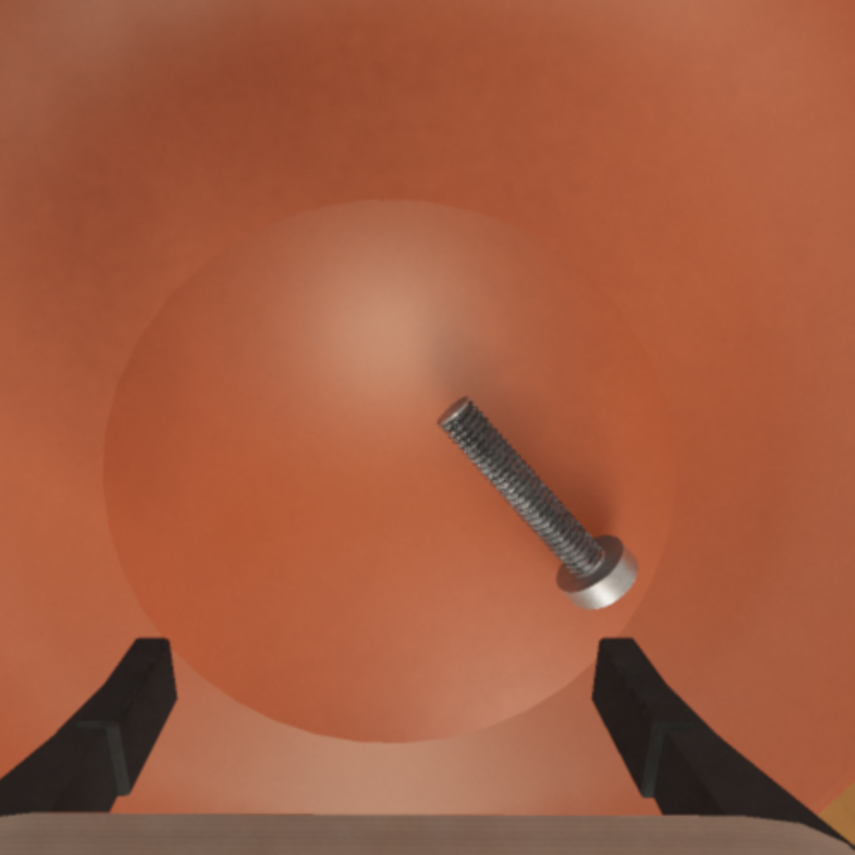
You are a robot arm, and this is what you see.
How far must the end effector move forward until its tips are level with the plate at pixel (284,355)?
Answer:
Around 1.1 inches to go.
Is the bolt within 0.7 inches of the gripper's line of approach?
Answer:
no
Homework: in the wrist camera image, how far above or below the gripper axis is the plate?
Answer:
Go 2.0 inches up.
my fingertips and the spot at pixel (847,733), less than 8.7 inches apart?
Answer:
yes
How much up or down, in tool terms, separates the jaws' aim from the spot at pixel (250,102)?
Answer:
Estimate: 3.6 inches up.
